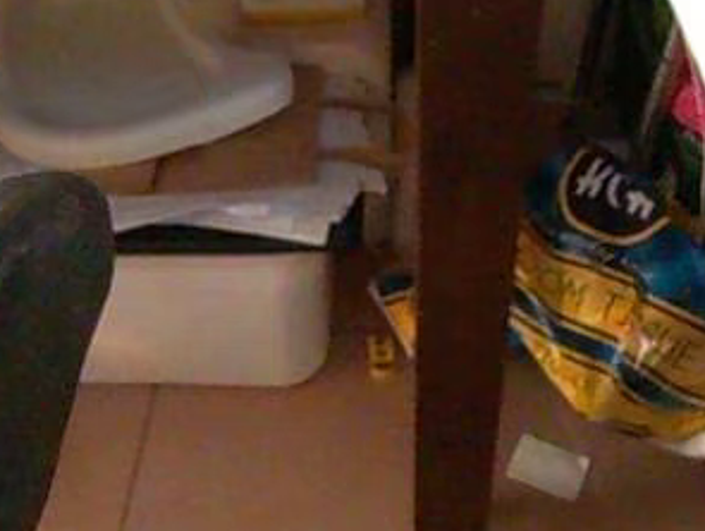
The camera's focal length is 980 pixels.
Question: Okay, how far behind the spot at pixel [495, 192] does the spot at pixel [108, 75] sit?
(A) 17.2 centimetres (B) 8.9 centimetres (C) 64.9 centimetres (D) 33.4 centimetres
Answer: (D) 33.4 centimetres

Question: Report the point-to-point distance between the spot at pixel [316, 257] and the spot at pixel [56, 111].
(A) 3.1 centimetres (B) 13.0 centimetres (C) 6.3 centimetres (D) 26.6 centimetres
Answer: (D) 26.6 centimetres

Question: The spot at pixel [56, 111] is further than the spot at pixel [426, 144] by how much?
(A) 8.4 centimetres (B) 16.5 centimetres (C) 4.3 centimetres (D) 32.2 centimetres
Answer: (D) 32.2 centimetres

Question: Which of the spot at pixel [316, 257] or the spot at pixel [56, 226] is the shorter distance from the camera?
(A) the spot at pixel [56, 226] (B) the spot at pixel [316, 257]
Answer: (A) the spot at pixel [56, 226]

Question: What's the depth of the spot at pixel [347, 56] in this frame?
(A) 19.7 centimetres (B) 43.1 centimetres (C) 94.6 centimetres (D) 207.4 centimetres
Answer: (C) 94.6 centimetres

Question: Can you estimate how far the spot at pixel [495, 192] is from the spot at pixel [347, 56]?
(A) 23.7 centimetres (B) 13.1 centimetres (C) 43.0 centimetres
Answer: (C) 43.0 centimetres

